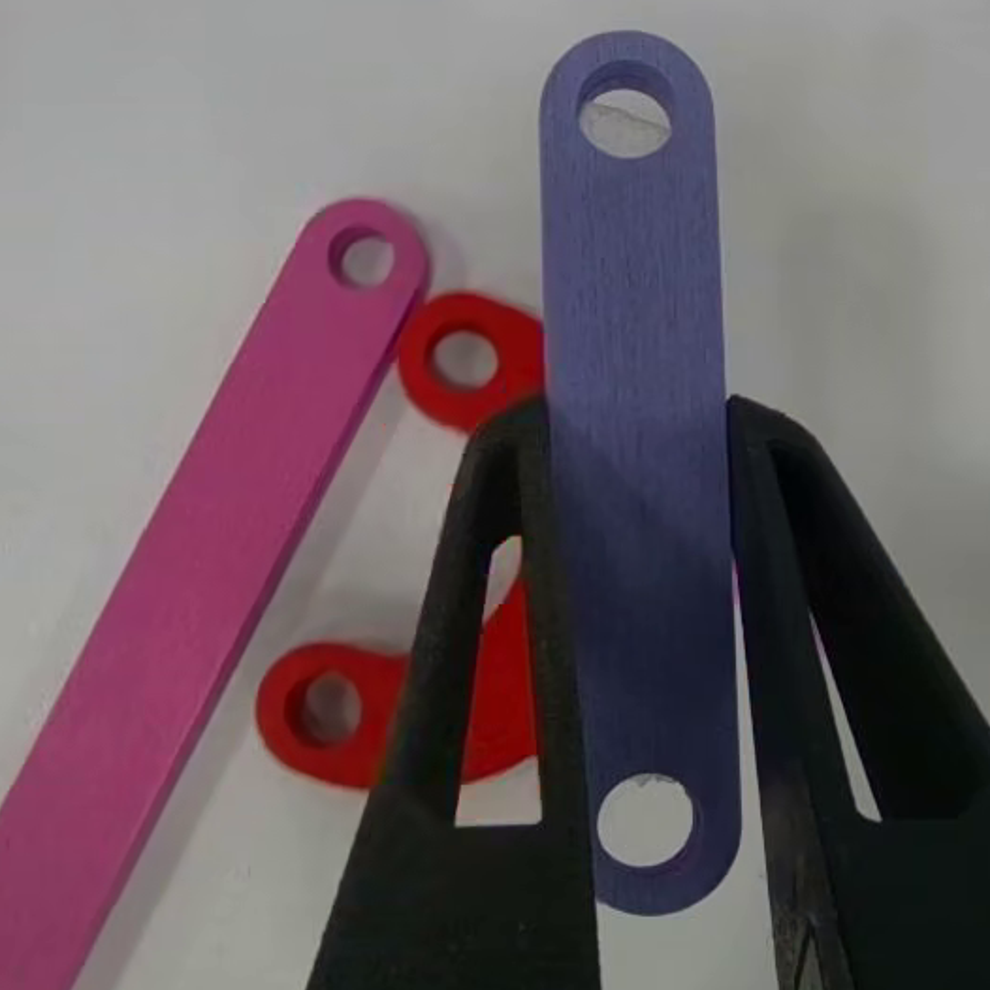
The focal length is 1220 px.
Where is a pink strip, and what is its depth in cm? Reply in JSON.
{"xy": [174, 631], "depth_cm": 16.3}
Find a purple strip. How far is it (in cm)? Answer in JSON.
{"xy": [631, 388], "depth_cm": 12.0}
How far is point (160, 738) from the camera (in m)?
0.16
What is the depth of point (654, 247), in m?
0.12
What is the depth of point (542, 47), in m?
0.18
